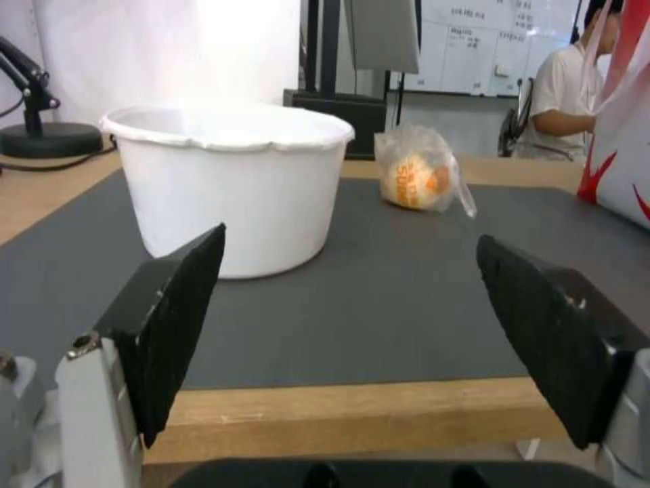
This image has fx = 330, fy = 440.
Please identify which of point (258, 358) and point (201, 272) is nearest the camera. Answer in JSON.
Answer: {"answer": "point (201, 272)"}
Please tell me the depth of point (26, 129) as seen from the camera. Use inches. Roughly is fine. Answer in JSON.
Answer: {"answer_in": 22}
camera to point (46, 173) longer than camera to point (275, 343)? Answer in JSON.
Answer: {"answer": true}
How far away does point (534, 139) sit from the point where this was shot? Use inches. Roughly is fine. Answer in JSON.
Answer: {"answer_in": 76}
Point (118, 204) — depth? Use inches. Roughly is fine. Answer in JSON.
Answer: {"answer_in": 16}
Kindly provide the distance between point (118, 204) and point (534, 139). Use inches. Roughly is fine. Answer in JSON.
Answer: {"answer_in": 85}
Estimate, in the real 3D scene, the distance from point (26, 129) to point (275, 343). Use inches. Roughly is fine. Answer in JSON.
Answer: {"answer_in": 25}
